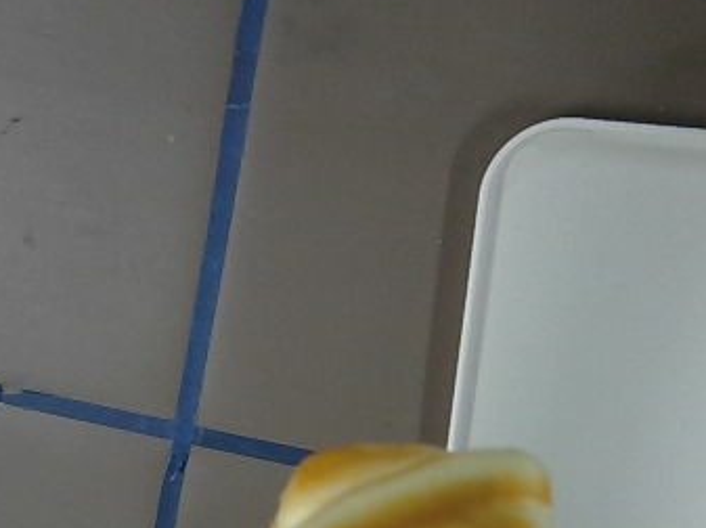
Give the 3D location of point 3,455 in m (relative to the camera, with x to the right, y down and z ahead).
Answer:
(-0.169, 0.092, 0.458)

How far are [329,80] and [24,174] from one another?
0.457 ft

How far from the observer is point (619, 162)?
409mm

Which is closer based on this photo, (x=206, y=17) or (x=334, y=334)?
(x=206, y=17)

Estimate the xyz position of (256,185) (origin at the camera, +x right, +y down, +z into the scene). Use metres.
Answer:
(-0.041, -0.034, 0.420)

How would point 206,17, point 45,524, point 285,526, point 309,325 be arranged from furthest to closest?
point 45,524
point 309,325
point 206,17
point 285,526

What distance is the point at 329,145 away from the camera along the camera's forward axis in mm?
414

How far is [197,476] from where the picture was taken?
0.457 m

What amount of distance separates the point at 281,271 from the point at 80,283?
0.091 m

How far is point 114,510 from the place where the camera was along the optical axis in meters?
0.463

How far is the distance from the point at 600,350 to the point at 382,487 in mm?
315

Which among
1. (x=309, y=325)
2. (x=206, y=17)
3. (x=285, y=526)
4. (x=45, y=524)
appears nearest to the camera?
(x=285, y=526)

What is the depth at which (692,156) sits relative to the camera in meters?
0.407

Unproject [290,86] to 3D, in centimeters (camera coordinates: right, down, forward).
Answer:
(-2.6, -7.3, 40.9)

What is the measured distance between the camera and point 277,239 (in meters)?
0.426

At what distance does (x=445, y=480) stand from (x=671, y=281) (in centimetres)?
31.5

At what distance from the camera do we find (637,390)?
1.424 ft

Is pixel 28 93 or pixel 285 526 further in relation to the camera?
pixel 28 93

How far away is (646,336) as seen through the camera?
1.404 ft

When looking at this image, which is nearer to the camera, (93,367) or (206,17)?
(206,17)

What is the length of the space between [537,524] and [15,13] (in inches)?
13.74

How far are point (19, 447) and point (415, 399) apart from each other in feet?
0.626

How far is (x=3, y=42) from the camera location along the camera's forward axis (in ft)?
1.342
